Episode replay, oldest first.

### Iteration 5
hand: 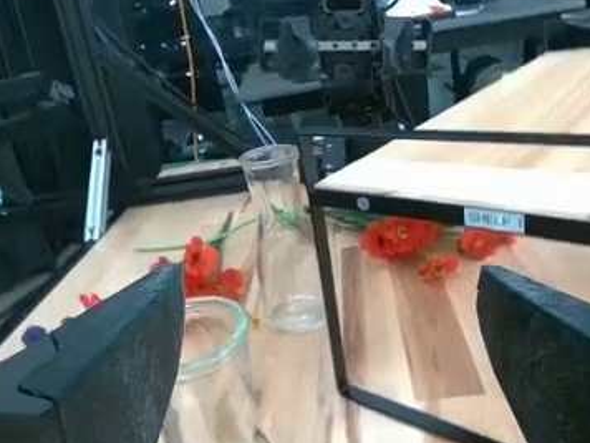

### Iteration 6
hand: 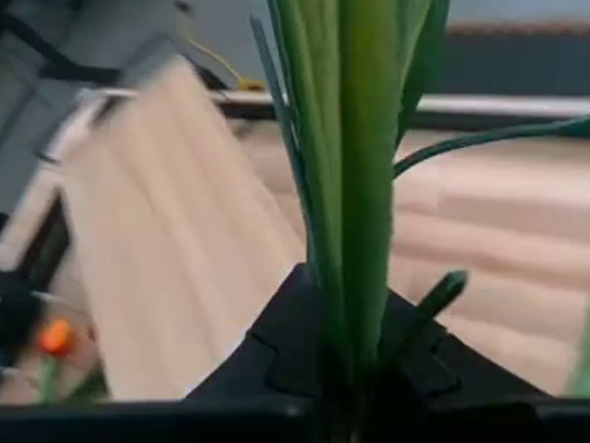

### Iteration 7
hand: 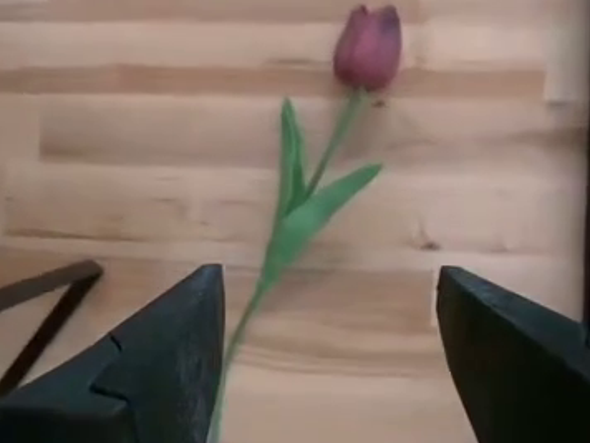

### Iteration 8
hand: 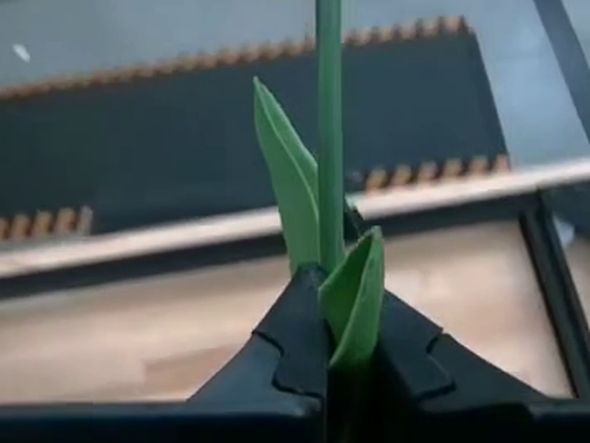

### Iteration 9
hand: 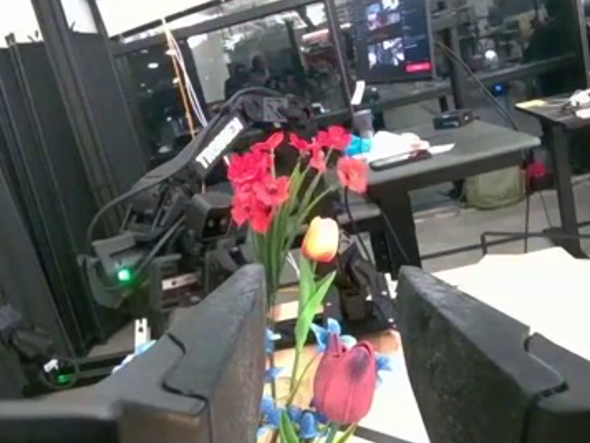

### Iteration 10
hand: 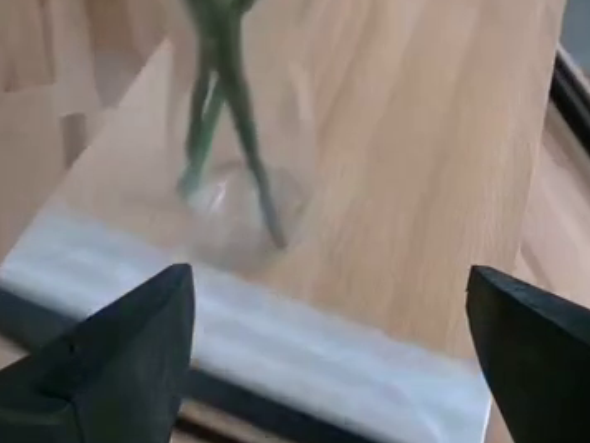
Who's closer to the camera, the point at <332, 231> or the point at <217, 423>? The point at <217, 423>.
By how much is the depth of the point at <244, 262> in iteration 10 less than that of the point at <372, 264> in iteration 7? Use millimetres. 102 millimeters.
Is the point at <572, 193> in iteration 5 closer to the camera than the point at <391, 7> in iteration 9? Yes.
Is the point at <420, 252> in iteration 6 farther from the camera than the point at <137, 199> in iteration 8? No.
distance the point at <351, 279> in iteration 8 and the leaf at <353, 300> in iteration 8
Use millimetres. About 5 millimeters.
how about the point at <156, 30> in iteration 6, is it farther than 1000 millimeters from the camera Yes.
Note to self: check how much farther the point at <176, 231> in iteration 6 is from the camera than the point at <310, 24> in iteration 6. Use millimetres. About 421 millimeters.
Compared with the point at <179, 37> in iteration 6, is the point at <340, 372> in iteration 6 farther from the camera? No.
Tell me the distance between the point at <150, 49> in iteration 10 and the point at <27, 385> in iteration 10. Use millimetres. About 460 millimeters.
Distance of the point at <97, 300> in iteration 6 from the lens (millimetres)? About 501 millimeters.
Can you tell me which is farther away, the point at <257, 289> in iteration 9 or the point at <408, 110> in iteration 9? The point at <408, 110> in iteration 9.
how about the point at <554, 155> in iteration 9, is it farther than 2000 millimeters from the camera Yes.
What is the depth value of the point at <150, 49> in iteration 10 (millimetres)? About 474 millimeters.
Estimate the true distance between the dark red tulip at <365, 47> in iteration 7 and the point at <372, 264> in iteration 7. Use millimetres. About 125 millimeters.
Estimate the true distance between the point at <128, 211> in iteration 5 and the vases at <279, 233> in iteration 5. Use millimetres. About 432 millimeters.
